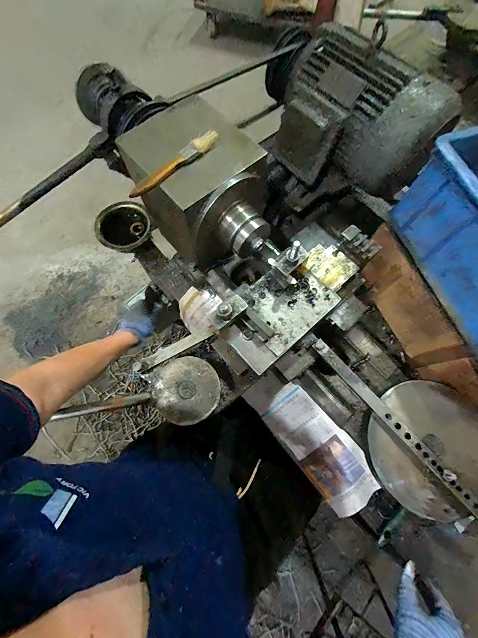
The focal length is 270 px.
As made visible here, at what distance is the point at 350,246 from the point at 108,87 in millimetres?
498

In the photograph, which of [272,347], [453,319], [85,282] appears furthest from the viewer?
[85,282]

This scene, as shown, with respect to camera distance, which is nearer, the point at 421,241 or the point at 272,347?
the point at 272,347

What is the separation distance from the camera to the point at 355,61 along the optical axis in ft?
1.615

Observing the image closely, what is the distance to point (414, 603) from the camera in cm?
37.2

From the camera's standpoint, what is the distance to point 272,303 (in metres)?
0.424

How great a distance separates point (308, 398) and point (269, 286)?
243mm

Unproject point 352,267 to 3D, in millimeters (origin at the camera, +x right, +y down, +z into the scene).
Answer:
(204, -92, 488)

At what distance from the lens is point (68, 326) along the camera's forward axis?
1380mm

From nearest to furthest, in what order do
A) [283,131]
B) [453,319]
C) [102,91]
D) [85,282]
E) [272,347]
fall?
[272,347] → [453,319] → [102,91] → [283,131] → [85,282]

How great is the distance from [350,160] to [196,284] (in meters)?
0.387

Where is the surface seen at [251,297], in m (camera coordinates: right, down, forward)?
(0.019, -0.033, 0.424)

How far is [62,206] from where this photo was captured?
55.29 inches

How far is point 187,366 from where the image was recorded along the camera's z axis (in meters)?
0.421

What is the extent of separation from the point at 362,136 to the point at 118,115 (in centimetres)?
43.4

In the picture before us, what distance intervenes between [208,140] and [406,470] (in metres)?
0.555

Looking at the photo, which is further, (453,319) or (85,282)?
(85,282)

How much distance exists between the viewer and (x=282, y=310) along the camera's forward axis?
1.380 ft

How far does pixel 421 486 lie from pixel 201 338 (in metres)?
0.386

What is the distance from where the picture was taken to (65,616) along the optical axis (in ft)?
0.498

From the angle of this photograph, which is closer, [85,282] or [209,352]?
[209,352]

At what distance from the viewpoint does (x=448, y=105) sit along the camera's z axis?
1.459ft

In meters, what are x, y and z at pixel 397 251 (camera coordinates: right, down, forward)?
(0.292, -0.124, 0.501)
